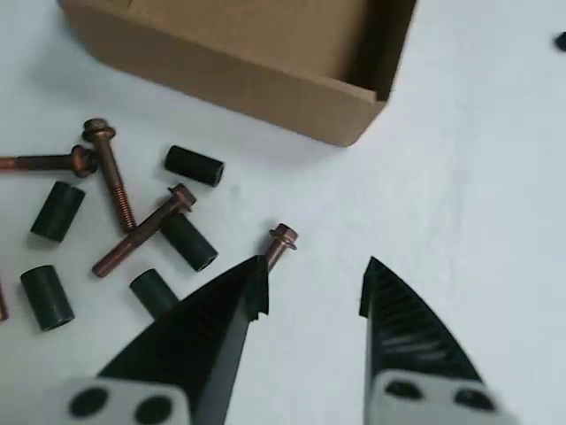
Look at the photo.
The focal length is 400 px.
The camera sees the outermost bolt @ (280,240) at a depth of 24.3cm.
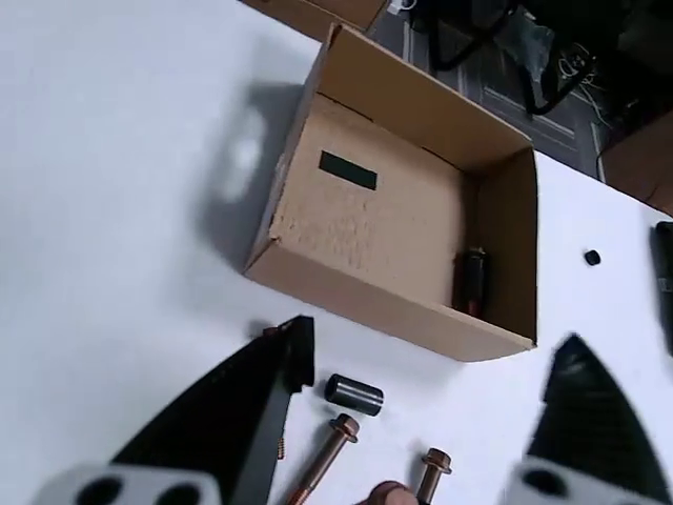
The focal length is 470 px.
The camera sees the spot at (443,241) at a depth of 39.1cm.
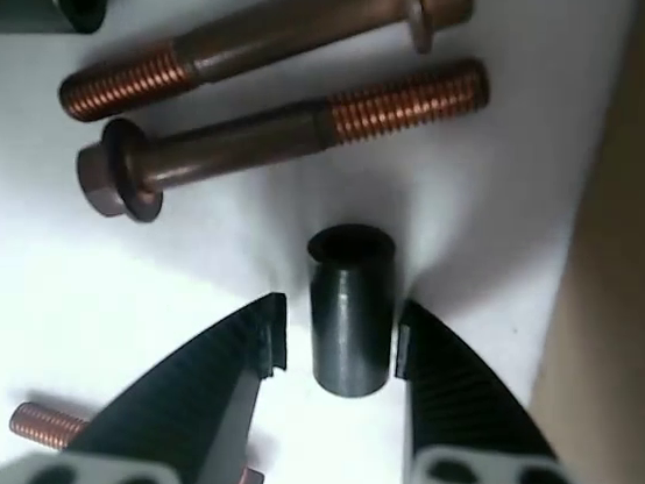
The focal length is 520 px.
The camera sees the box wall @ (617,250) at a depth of 10.8cm.
